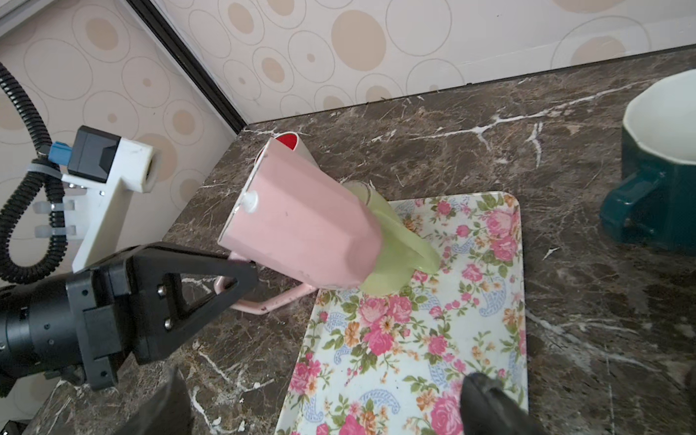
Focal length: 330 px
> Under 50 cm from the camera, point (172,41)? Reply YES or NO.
NO
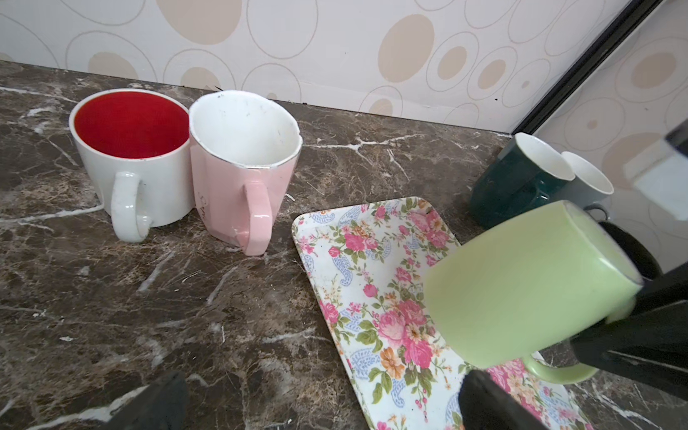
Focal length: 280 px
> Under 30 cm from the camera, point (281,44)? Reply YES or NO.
NO
